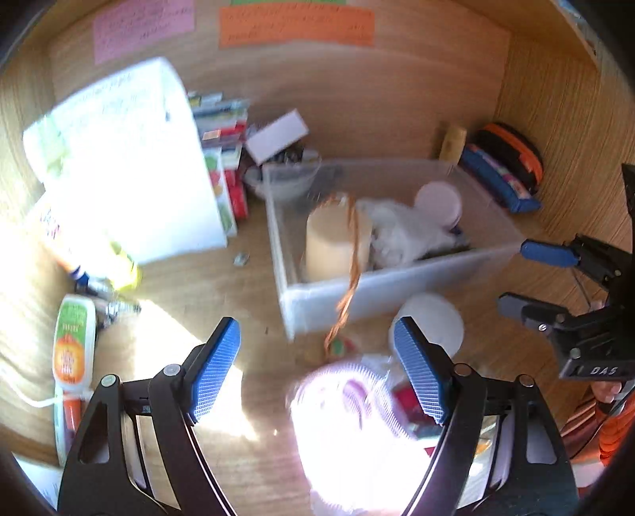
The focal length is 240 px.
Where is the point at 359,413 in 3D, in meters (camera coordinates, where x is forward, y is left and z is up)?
(0.143, -0.031, -0.108)

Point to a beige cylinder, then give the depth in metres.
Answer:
(329, 246), 0.182 metres

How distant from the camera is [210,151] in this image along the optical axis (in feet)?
0.689

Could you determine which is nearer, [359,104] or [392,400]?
[392,400]

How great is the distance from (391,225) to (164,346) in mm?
246

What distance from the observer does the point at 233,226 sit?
0.272 meters

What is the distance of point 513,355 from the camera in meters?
0.160

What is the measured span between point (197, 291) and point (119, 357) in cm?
11.3

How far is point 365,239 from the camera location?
0.182 meters

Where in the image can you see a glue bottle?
(73,341)

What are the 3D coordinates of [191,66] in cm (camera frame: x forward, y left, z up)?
(21.0, 15.9, 24.7)

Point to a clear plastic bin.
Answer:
[317, 301]

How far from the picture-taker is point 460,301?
0.671 ft

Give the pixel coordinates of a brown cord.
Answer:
(355, 268)

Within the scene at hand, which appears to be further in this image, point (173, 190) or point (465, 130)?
point (465, 130)

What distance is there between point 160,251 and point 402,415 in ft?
0.957

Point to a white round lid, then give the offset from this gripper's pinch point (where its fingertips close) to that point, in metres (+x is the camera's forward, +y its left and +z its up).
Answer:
(436, 322), offset (0.051, -0.102, -0.019)

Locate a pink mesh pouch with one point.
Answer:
[341, 392]

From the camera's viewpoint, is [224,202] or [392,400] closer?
[392,400]

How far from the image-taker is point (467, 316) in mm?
193

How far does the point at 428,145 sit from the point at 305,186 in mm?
275

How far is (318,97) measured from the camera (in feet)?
0.919

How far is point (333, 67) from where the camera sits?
0.825 feet
